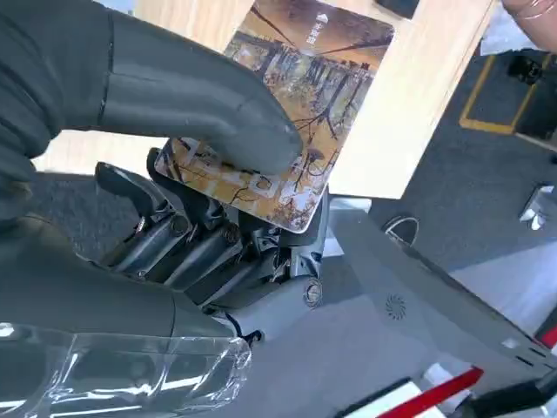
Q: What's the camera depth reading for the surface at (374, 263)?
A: 140.6 centimetres
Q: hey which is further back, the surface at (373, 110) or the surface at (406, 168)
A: the surface at (406, 168)
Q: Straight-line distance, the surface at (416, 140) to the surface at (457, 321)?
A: 88.8 centimetres
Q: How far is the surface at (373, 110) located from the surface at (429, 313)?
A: 100.9 centimetres
